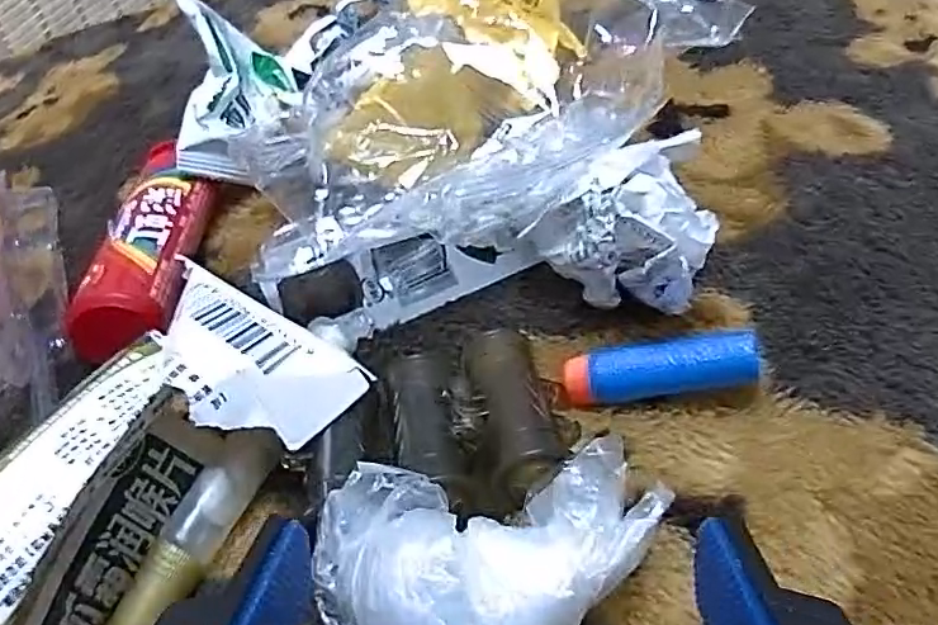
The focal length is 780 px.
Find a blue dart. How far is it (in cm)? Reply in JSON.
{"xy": [663, 367], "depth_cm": 16.8}
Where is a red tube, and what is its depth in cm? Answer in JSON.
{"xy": [143, 252], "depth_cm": 21.8}
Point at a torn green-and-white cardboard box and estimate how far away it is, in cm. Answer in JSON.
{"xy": [42, 519], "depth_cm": 12.7}
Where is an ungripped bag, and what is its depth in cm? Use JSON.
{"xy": [486, 595], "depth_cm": 12.0}
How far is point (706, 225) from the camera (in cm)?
17.0
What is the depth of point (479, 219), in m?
0.189
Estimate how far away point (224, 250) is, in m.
0.250
